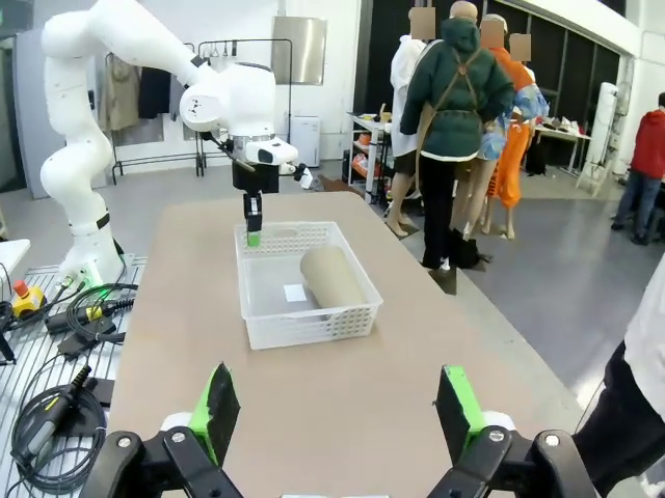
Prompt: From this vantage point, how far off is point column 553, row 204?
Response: ~353 cm

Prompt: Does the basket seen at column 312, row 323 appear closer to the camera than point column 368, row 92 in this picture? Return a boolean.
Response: True

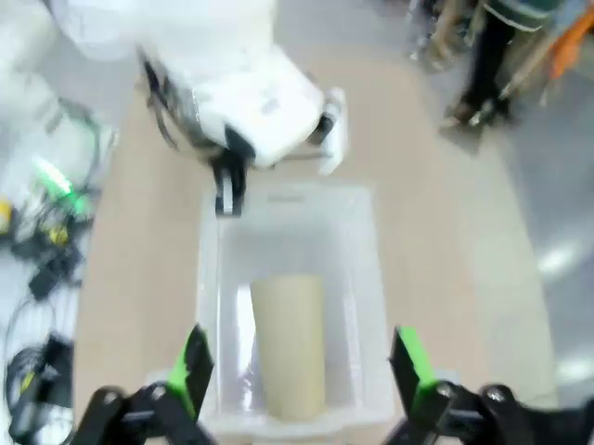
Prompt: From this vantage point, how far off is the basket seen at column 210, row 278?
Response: ~44 cm

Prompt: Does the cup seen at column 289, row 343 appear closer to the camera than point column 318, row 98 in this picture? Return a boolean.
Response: False

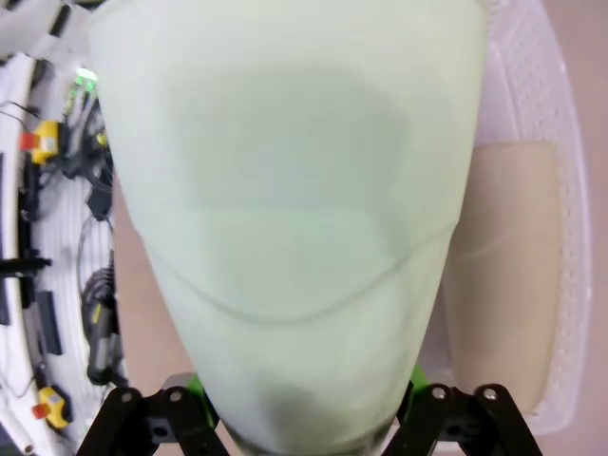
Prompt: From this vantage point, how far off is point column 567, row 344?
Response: ~15 cm

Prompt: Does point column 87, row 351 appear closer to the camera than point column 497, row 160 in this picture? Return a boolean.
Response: False

